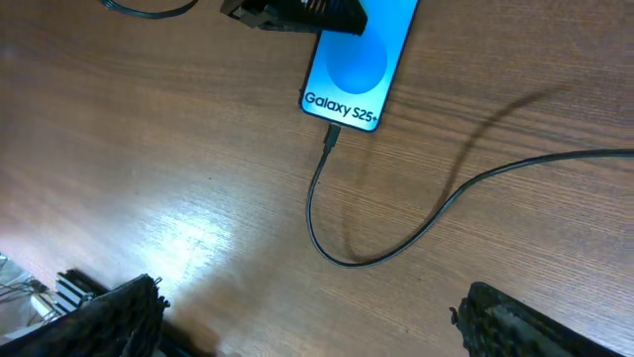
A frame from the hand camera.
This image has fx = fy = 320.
Operator check: the phone left or right of TCP? -> Right.
How far must you still advance to be level with the phone? A rough figure will do. -> Approximately 228 mm.
In the wrist image, what vertical offset does the phone have from the end effector's pointing axis? A rough figure will do. -> 47 mm up.
